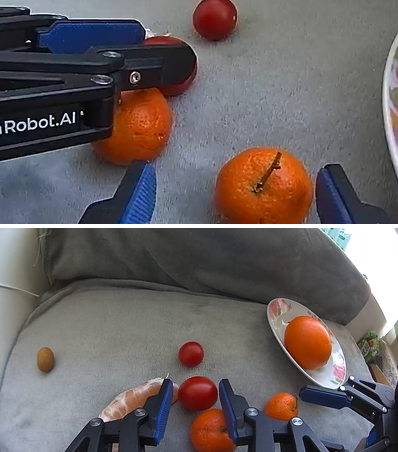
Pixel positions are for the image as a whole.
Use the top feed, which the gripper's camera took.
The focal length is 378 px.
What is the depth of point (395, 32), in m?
0.201
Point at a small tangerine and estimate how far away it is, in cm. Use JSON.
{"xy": [264, 194], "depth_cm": 12.5}
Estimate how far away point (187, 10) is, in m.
0.236
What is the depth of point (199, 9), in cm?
21.2
